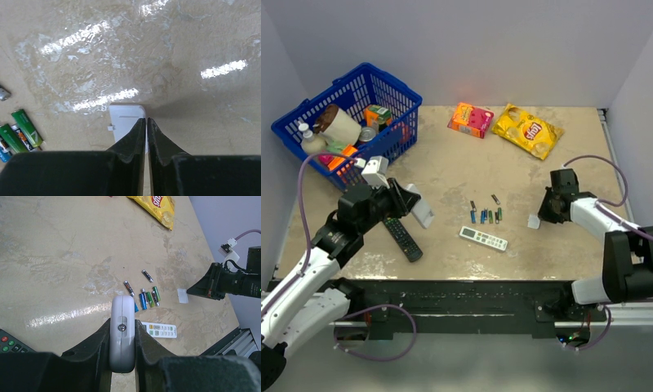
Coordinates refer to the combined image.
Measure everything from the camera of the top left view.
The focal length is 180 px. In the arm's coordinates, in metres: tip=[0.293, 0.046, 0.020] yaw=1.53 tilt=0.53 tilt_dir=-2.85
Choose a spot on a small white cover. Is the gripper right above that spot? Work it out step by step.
Small white cover: at (126, 120)
Going straight down, the gripper lands at: (148, 116)
Offset right in the picture ≈ -0.021 m
Offset up in the picture ≈ -0.006 m
Picture right, in the arm's axes = (cos(yaw), sin(yaw)) = (cos(1.53), sin(1.53)) = (0.041, 0.999)
Picture up, in the arm's axes = (-sin(yaw), cos(yaw)) = (-0.999, 0.041)
Move = offset right × picture right + offset up × picture up = -0.021 × (0.041, 0.999) + (-0.006) × (-0.999, 0.041) = (0.005, -0.021) m
New position = tip + move = (0.293, 0.046) + (0.005, -0.021) = (0.298, 0.025) m
Distance to move = √(0.005² + (-0.021)²) = 0.022 m
Lined up (within 0.02 m)? 0.022 ≥ 0.02, so no
